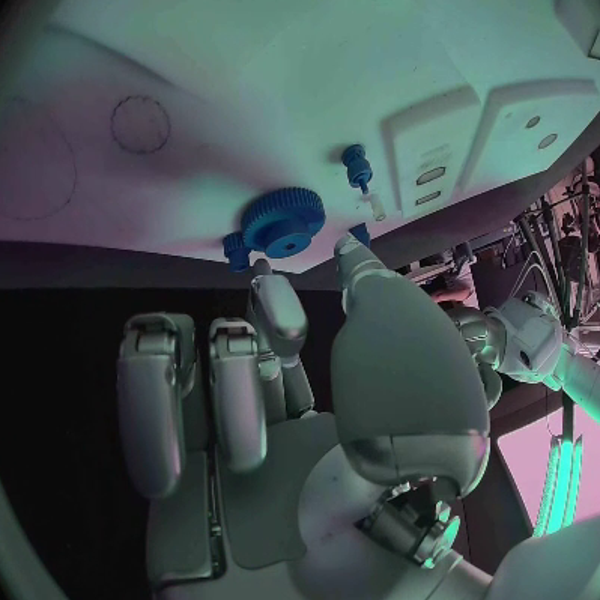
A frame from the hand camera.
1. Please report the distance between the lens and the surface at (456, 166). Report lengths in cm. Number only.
10.9
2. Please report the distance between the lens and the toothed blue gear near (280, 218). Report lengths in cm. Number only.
12.4
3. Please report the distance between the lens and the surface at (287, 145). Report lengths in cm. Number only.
8.7
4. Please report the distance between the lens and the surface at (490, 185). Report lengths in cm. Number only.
15.2
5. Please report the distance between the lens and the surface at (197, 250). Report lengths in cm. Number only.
15.2
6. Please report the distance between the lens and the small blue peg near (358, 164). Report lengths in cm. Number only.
9.5
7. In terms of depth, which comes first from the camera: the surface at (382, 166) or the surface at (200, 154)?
surface at (200, 154)
